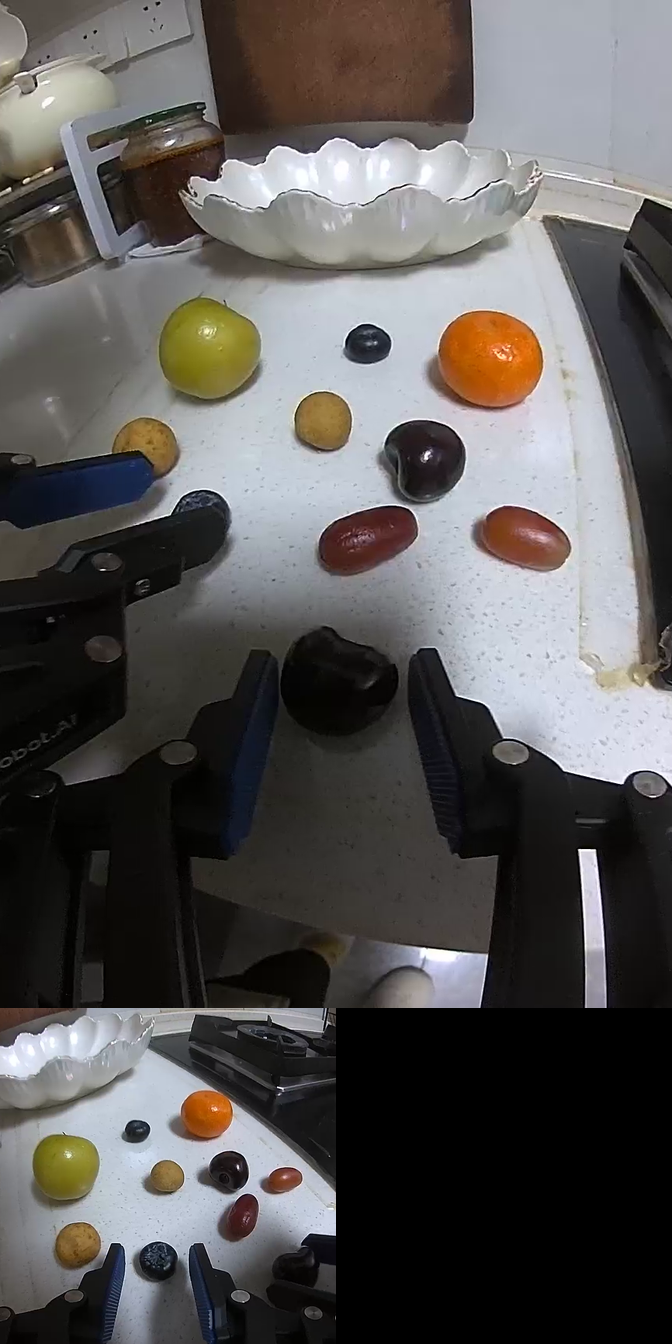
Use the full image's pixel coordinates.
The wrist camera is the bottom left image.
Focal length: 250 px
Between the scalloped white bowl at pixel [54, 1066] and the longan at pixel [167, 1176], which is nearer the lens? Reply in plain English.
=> Pretty sure it's the longan.
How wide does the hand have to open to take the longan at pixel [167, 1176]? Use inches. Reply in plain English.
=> Best guess: 0.9 inches.
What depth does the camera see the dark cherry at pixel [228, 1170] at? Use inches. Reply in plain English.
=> Roughly 6.3 inches.
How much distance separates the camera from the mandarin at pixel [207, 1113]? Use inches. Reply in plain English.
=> Around 7.5 inches.
